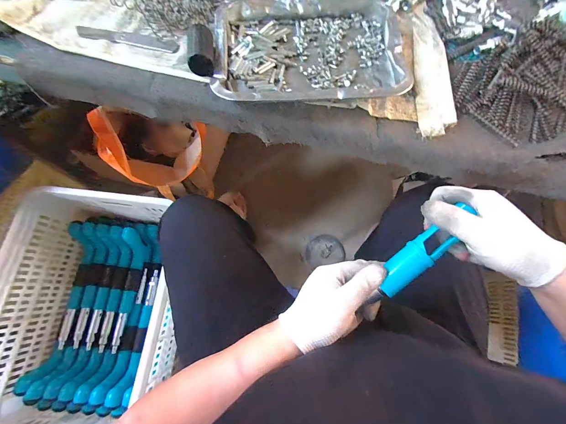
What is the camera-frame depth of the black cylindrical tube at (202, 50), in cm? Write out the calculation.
Edges: (200, 24), (200, 76)
Physical size parallel to the image plane ≈ 7.1 cm
Apparent size = 76 − 24 = 52 px
Focal length ≈ 260 px
Distance from the camera = focal length × physical size / apparent size = 260 × 7.1 / 52 = 35.5 cm
